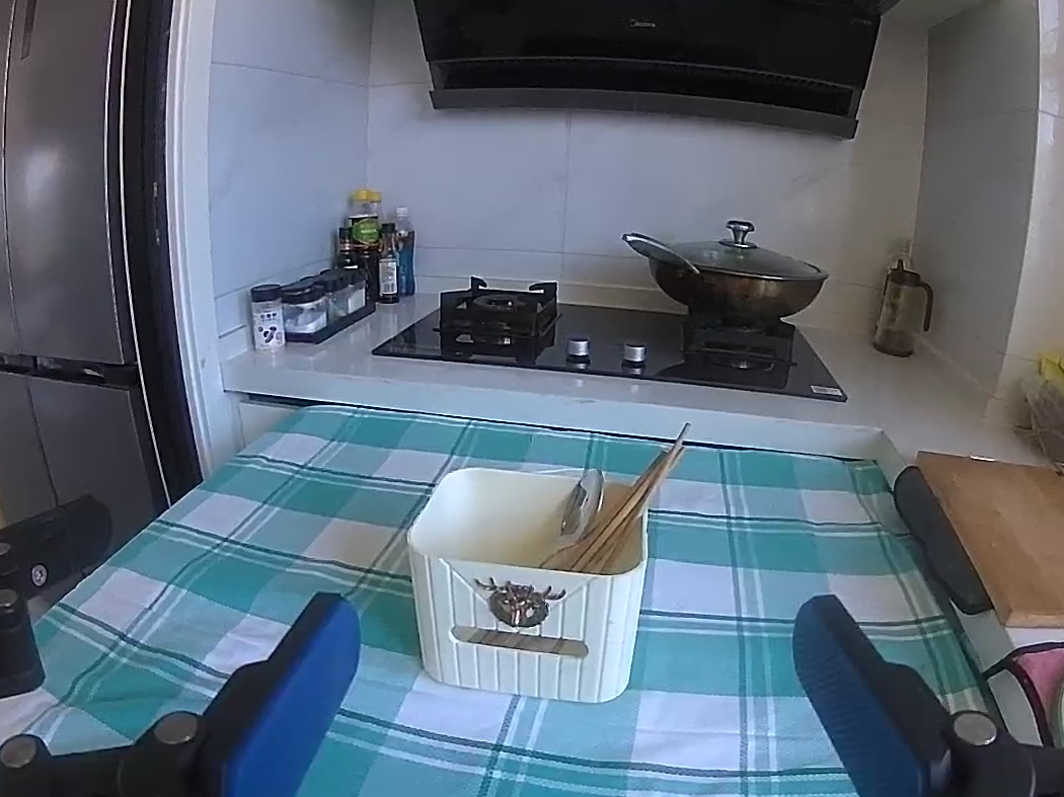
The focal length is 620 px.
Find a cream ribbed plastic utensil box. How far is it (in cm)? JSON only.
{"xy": [502, 621], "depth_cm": 40.1}
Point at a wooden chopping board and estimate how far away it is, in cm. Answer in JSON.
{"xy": [1048, 566], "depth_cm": 44.5}
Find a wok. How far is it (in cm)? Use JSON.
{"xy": [733, 279], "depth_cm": 91.0}
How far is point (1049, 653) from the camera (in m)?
0.360
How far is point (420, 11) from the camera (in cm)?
98.2
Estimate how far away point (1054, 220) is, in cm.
69.5
